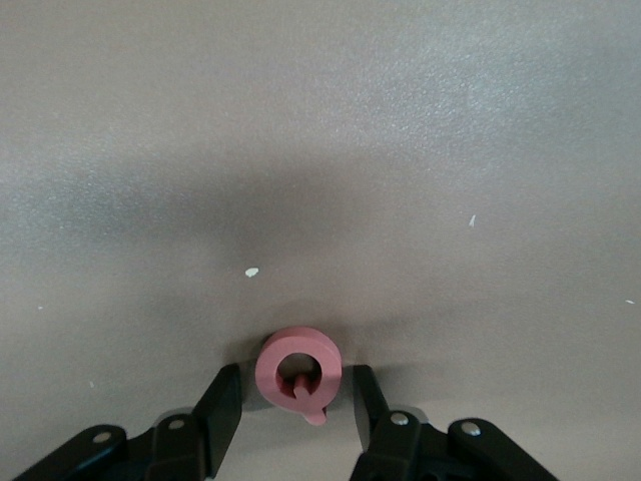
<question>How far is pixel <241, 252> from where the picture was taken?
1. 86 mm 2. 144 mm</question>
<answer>2</answer>
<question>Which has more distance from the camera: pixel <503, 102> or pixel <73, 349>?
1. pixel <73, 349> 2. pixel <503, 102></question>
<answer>1</answer>
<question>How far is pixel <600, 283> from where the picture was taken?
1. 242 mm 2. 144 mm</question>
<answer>2</answer>
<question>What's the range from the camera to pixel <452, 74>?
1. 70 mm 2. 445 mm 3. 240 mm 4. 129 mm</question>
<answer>4</answer>
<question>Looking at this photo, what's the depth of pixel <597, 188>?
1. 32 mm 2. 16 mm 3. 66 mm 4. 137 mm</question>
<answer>4</answer>
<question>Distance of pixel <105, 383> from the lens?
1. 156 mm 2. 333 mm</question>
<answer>1</answer>
